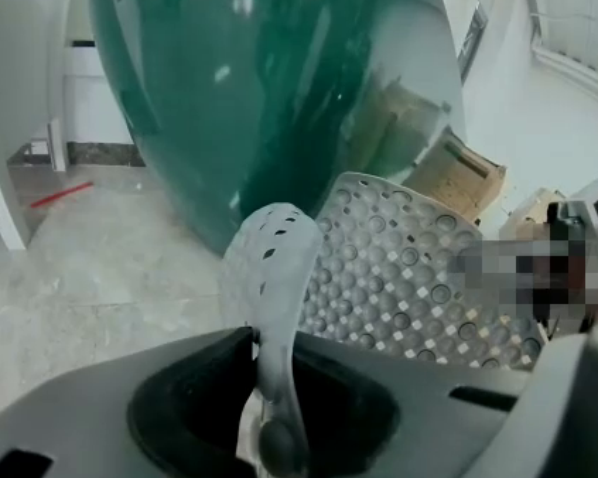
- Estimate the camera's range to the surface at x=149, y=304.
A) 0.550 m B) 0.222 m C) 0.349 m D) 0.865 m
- C)
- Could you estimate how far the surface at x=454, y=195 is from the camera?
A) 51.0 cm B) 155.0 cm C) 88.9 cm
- C)
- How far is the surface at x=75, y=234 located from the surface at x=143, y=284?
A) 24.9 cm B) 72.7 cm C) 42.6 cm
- A)
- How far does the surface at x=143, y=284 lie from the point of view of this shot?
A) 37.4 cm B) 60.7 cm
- A)
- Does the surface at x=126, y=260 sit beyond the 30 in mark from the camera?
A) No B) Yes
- A)
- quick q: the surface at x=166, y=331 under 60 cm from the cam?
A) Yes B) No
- A)
